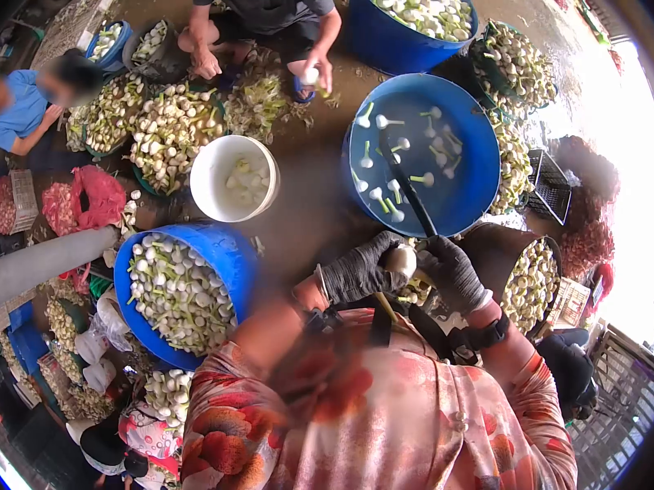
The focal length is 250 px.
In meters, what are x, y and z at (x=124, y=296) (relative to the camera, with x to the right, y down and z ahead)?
(-0.878, 0.224, 0.815)

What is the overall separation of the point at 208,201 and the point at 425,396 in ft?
2.865

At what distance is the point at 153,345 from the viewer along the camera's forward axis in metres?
0.842

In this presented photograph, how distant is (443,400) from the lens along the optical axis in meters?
0.193

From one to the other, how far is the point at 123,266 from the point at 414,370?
3.530 feet

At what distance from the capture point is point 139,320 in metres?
0.854

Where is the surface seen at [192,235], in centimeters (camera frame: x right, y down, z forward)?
(-47.3, -3.4, 79.9)

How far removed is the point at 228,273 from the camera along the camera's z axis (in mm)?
821

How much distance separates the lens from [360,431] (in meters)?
0.162

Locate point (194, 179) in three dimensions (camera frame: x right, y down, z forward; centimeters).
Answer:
(-45.9, -23.3, 77.2)

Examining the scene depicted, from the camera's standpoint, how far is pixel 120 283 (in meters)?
0.782

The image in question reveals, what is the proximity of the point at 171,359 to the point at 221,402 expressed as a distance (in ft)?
3.096

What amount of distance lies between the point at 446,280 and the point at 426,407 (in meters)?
0.192

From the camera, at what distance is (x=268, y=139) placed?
1131 millimetres

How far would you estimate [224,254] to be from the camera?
2.881 ft

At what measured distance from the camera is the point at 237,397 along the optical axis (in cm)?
22.6

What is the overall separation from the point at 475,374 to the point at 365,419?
0.528 feet

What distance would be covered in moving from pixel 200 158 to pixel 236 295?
505mm
